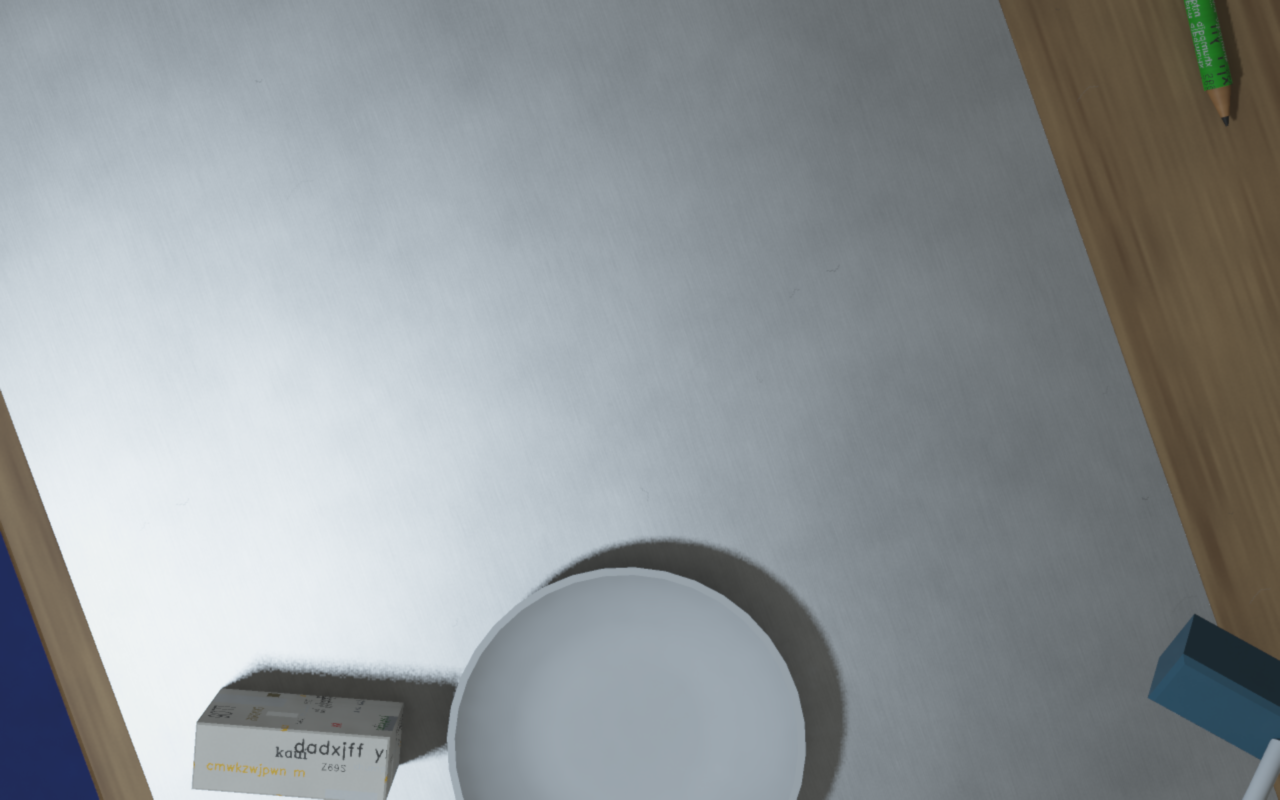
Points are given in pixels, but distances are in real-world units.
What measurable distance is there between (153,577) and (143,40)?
0.22 m

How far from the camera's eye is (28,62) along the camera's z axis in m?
1.44

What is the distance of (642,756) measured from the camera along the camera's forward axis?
1.46 meters

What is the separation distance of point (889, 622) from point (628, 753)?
0.387 ft

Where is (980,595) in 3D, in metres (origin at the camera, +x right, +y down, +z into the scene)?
(0.138, 0.079, 1.457)

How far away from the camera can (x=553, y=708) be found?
1456 mm

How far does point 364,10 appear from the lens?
1438 mm

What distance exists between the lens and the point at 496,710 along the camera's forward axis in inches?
56.88

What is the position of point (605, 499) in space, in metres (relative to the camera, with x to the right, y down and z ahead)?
(-0.014, 0.040, 1.453)

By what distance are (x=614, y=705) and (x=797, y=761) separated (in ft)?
0.27

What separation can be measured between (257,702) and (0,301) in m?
0.19

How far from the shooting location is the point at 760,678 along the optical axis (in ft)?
4.72

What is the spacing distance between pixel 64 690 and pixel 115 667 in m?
0.02

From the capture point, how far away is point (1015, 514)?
4.771ft

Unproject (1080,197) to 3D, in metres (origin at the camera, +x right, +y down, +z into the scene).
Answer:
(0.176, -0.081, 1.445)

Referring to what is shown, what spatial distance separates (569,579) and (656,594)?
38 mm

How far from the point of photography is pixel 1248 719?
1206mm

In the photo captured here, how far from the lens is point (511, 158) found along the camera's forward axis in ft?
4.73
